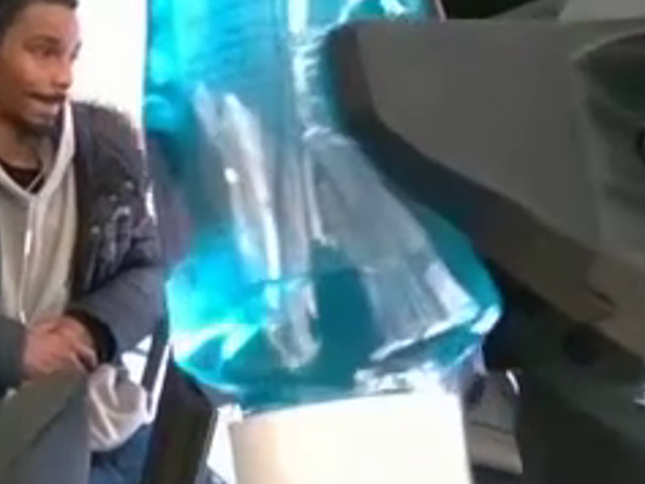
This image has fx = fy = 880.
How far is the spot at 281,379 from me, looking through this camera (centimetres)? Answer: About 8.0 centimetres.
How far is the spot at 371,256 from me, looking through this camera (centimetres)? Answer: About 8.4 centimetres.
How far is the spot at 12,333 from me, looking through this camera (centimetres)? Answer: About 126.9 centimetres.
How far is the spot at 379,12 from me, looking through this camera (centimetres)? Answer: About 9.3 centimetres.
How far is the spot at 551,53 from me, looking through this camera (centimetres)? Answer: About 10.0 centimetres.
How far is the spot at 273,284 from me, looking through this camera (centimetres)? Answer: About 8.2 centimetres.
